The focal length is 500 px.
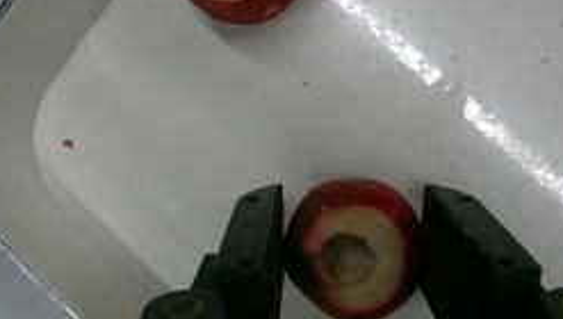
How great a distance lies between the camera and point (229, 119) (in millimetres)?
117

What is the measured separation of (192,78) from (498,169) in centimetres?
7.2

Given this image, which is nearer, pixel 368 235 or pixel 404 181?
pixel 368 235

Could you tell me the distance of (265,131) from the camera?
0.115 meters

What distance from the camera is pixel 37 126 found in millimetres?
129

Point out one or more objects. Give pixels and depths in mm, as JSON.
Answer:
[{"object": "white tray", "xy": [557, 90], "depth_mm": 101}]

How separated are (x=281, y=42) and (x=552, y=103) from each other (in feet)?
0.197

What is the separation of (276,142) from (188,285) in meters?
0.042

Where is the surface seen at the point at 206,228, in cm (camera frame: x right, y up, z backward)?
(-1.8, -1.7, -11.9)

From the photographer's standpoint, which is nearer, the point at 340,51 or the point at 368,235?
the point at 368,235

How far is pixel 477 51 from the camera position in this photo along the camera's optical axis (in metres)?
0.105

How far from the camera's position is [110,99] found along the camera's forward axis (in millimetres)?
124

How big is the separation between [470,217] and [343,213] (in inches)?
0.84

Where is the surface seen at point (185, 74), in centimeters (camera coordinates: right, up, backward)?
(-2.2, 2.0, -11.9)

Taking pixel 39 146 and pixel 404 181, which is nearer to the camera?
pixel 404 181

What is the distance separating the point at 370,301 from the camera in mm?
86

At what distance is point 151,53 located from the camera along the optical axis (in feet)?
0.398

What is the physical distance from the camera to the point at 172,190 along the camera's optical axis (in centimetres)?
12.1
